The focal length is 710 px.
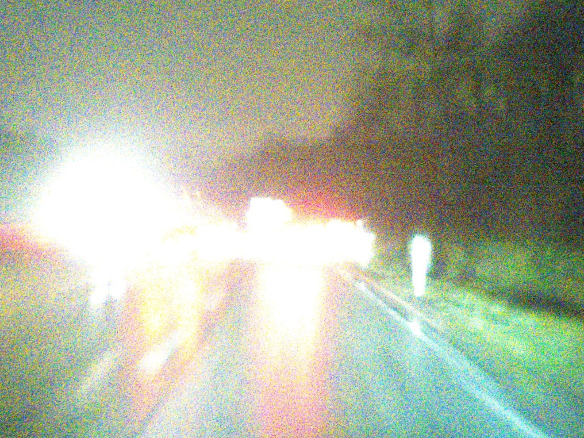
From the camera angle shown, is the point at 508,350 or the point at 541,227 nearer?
the point at 508,350

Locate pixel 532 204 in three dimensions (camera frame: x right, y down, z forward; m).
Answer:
(7.30, -0.42, 21.44)

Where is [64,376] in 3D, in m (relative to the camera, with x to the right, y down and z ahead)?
(-2.25, 1.48, 7.15)

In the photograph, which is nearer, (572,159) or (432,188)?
(572,159)

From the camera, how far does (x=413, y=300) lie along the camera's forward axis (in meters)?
14.1

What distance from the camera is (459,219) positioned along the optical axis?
31.9 metres

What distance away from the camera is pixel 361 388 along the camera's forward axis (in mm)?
6810

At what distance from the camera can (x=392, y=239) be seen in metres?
41.0

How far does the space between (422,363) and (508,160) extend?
94.0 feet

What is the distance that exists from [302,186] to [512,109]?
41.2 meters

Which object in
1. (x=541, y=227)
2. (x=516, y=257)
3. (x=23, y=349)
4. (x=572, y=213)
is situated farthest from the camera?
(x=572, y=213)

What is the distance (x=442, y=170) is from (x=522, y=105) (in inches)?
208

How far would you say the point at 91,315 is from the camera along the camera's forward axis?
11.8 metres

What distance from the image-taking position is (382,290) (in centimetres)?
1699

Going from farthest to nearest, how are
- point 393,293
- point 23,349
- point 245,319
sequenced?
point 393,293
point 245,319
point 23,349

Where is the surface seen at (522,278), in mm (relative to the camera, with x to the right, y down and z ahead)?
(6133, 1503, 18782)

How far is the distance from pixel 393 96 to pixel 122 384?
30.2 m

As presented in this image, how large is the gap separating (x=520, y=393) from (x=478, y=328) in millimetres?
3659

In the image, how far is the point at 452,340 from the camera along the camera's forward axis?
9711mm

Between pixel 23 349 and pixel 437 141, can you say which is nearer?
pixel 23 349

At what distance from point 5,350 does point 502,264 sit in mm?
13105

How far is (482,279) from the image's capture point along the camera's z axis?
61.9ft

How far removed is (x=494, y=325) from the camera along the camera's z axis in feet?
34.5
